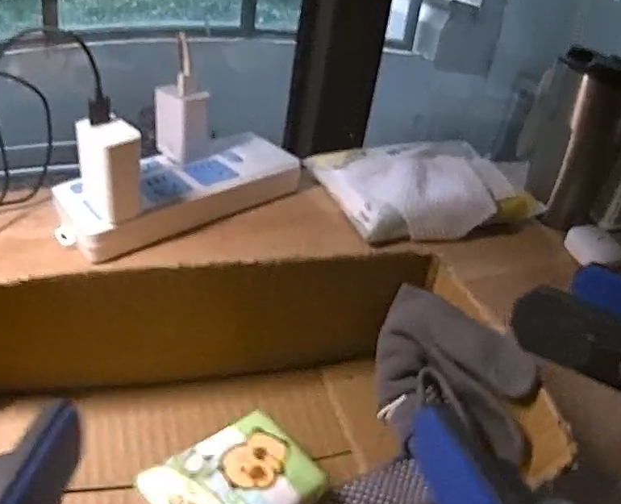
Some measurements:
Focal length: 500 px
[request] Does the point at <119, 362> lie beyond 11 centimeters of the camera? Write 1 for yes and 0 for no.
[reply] 1
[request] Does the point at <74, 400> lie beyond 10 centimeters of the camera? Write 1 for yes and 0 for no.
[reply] 1
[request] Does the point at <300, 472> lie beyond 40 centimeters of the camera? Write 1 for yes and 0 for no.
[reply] 0
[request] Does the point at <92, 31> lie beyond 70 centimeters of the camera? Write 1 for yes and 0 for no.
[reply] 0
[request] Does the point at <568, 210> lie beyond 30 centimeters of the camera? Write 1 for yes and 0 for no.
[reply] 1
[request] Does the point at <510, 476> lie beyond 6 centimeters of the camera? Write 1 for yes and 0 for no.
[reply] 1
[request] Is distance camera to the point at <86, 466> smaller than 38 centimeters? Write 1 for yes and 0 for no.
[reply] 1
